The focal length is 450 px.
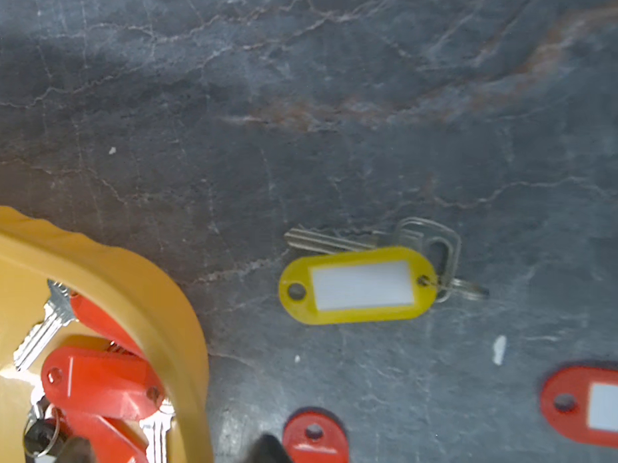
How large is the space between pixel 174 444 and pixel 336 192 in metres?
0.10

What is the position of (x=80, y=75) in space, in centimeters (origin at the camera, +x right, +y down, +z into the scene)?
(-8.4, -5.5, 15.0)

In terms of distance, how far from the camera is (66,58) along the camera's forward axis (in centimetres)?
14.8

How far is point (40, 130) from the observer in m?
0.15

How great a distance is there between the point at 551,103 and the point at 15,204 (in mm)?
187

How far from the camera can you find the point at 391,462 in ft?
0.57

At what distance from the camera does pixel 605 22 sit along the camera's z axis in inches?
6.20

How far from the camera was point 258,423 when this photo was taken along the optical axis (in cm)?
17.2

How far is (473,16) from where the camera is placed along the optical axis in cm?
15.5

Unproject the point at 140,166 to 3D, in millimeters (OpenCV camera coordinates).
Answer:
(-62, -22, 156)

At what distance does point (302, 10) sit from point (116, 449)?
0.16 metres

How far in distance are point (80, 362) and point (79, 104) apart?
3.60 inches

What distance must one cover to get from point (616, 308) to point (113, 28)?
183 mm

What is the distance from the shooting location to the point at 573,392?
0.561 feet

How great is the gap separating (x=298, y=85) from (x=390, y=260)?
6.2 centimetres

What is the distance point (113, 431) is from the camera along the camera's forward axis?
15.9 centimetres

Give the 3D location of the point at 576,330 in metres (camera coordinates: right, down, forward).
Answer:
(0.077, 0.027, 0.170)

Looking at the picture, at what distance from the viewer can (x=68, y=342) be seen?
0.524 ft
